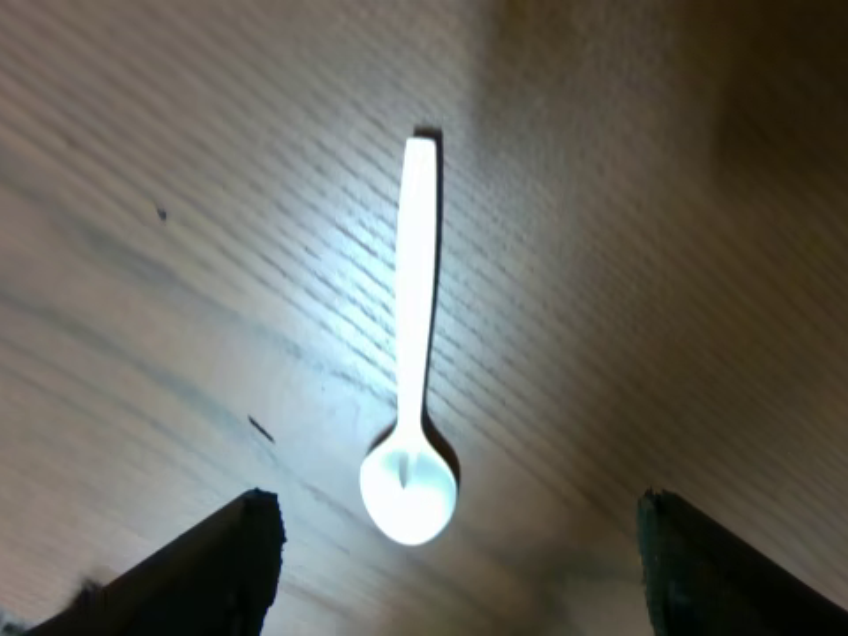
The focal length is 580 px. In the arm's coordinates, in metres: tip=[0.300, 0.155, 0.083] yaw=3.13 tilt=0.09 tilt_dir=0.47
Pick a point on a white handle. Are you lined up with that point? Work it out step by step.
White handle: at (416, 264)
Spot straight below the gripper: (474, 282)
Offset right in the image ≈ -0.018 m
Offset up in the image ≈ 0.006 m
Image right, in the arm's axes = (cos(yaw), sin(yaw)) = (cos(3.13), sin(3.13)) = (-1.000, 0.012)
Image up, in the arm's axes = (-sin(yaw), cos(yaw)) = (-0.012, -1.000)
Move = offset right × image right + offset up × image up = -0.018 × (-1.000, 0.012) + 0.006 × (-0.012, -1.000) = (0.018, -0.006) m
New position = tip + move = (0.300, 0.155) + (0.018, -0.006) = (0.318, 0.149) m
Length of the move = √(0.018² + (-0.006)²) = 0.019 m
Lined up (within 0.02 m)? 0.019 < 0.02, so yes
